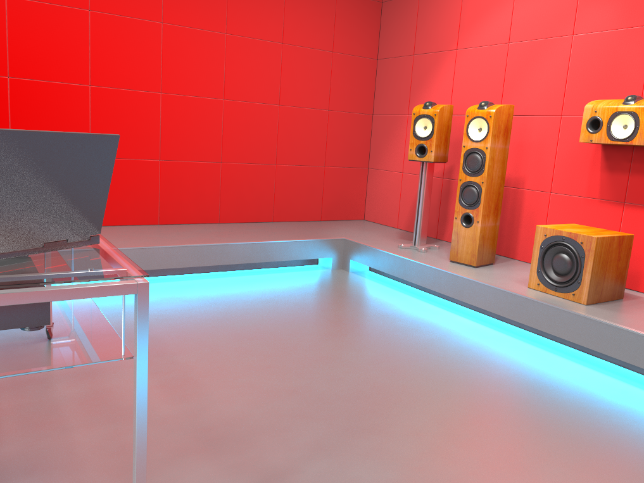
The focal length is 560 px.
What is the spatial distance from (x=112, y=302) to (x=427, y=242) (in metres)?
2.40

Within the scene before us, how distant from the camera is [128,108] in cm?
410

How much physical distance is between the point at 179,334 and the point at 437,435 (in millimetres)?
1387

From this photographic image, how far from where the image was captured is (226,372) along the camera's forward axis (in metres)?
2.38

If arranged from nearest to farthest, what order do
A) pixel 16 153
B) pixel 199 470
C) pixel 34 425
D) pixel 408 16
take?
pixel 16 153
pixel 199 470
pixel 34 425
pixel 408 16

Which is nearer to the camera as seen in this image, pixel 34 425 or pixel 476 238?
pixel 34 425

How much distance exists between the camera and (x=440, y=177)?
4570 mm

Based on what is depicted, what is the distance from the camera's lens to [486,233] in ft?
11.9

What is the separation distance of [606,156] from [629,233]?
487mm

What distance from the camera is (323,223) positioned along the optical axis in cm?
504

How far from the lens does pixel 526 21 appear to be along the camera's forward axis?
3.83 metres

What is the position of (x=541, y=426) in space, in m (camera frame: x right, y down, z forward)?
(0.82, 0.69, 2.10)

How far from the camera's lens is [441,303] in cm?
365

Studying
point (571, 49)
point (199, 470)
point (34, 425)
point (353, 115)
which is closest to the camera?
point (199, 470)

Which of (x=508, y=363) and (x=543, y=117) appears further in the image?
(x=543, y=117)

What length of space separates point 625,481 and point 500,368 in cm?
87

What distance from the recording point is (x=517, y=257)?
13.0ft

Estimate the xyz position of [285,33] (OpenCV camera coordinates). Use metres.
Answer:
(-0.30, -1.72, 4.65)

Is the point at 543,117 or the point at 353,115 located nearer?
the point at 543,117

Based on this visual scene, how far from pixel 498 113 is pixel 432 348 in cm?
156

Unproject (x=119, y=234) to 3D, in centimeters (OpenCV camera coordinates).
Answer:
(-140, -5, 389)

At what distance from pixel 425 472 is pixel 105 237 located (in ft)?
9.16

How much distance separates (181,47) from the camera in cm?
421
